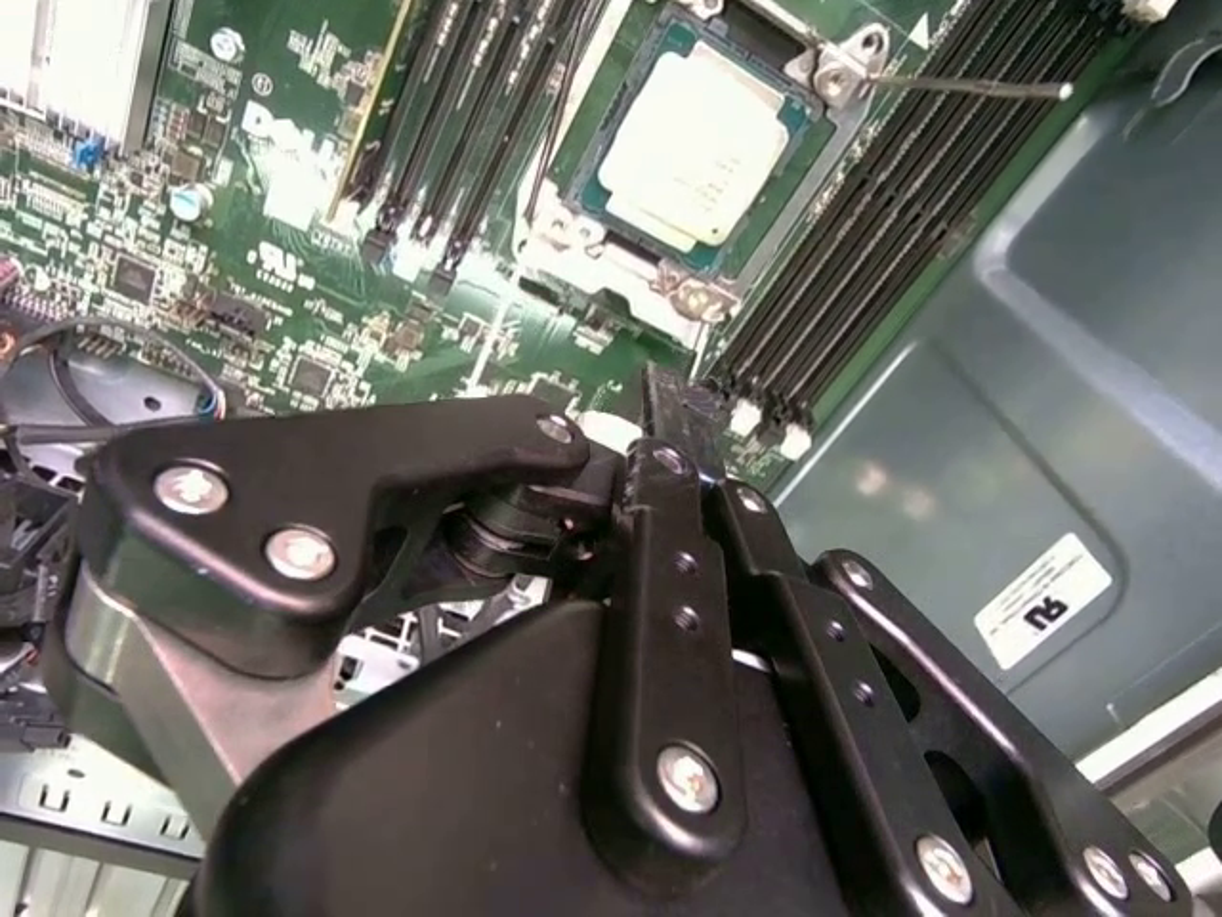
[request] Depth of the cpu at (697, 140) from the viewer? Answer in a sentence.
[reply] The depth is 20.4 cm.
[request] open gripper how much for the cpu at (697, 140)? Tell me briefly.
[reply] 4.3 cm, roughly.
